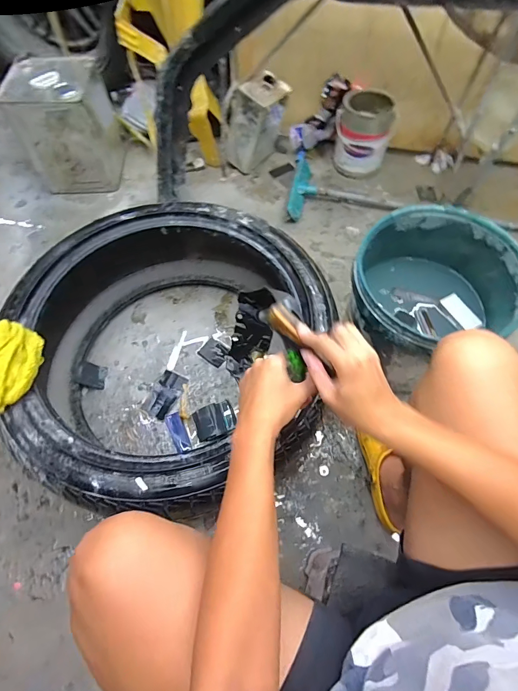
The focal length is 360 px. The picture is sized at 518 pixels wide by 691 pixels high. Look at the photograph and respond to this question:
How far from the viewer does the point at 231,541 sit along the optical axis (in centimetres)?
33.3

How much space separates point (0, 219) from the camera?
45.12 inches

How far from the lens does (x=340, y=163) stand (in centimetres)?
124.4

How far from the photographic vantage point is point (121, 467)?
0.568 metres

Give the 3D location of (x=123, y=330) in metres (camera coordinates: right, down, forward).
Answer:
(-0.365, -0.039, 0.973)

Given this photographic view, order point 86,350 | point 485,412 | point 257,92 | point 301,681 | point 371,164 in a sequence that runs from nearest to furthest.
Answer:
point 301,681
point 485,412
point 86,350
point 257,92
point 371,164

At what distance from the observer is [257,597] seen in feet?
1.004

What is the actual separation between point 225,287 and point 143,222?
27.9 cm

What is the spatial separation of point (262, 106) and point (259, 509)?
1.101 meters

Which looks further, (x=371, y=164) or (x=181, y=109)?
(x=371, y=164)

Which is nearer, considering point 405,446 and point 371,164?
point 405,446

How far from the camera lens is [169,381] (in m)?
0.905

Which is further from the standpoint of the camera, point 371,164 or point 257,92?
point 371,164

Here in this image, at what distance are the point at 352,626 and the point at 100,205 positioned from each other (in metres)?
1.288

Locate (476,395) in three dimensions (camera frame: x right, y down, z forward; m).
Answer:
(0.244, 0.057, 0.410)

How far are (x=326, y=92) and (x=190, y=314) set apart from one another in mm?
850

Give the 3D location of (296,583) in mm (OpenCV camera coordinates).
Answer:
(72, 457, 699)

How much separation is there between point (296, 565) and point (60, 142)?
1.308 m

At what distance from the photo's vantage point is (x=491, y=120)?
3.194 feet

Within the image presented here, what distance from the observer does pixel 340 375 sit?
385mm

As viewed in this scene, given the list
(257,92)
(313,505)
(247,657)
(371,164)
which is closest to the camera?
(247,657)

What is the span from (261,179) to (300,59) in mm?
375

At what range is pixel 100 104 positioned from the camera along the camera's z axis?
1.128 meters
